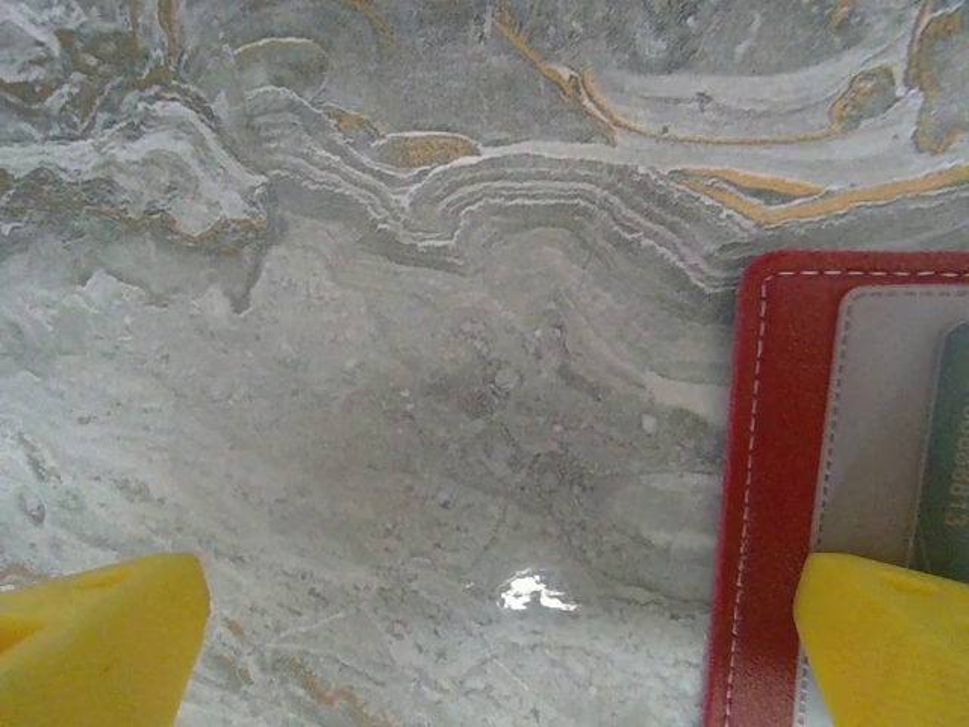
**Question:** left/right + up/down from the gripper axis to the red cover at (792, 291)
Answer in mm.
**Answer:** right 43 mm / up 44 mm

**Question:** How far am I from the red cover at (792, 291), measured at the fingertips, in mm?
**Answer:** 63 mm

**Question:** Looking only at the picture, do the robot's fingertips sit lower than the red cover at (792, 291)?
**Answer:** yes

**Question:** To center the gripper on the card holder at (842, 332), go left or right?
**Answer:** right

